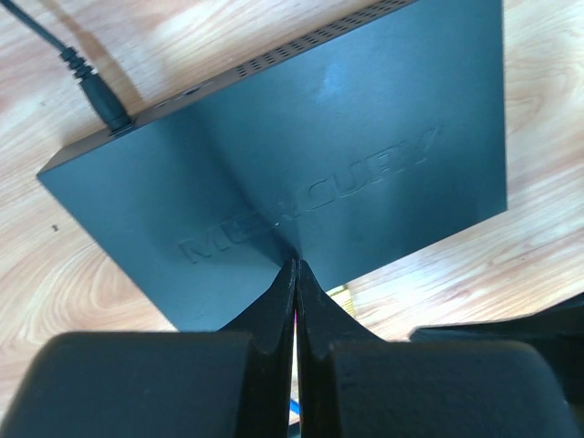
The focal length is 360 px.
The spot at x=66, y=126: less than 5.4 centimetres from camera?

No

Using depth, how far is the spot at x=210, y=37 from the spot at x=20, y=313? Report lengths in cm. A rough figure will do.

15 centimetres

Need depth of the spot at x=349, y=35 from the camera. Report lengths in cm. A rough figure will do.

11 centimetres

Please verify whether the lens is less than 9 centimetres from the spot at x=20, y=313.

No

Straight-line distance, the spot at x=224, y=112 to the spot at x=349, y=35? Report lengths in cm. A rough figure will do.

5 centimetres

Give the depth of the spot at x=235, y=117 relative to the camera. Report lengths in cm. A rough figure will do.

11 centimetres

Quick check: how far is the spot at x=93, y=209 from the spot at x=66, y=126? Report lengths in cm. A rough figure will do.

3 centimetres

